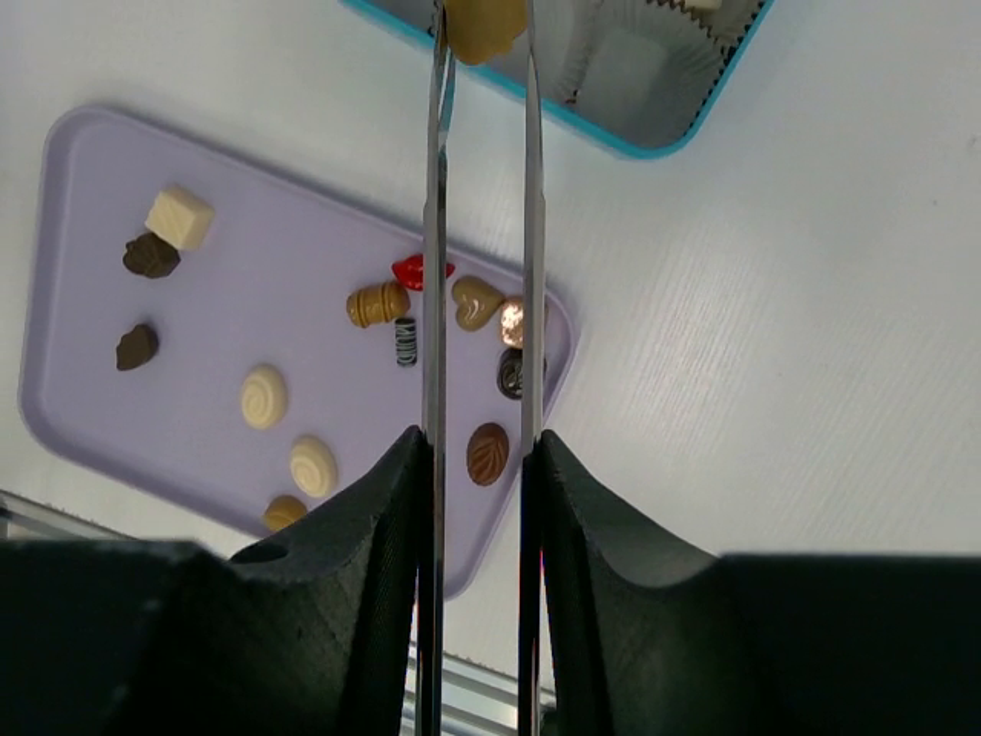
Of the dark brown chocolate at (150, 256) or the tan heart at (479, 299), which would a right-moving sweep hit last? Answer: the tan heart
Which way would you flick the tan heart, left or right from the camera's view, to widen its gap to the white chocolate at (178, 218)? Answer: right
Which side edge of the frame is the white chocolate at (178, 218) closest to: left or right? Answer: left
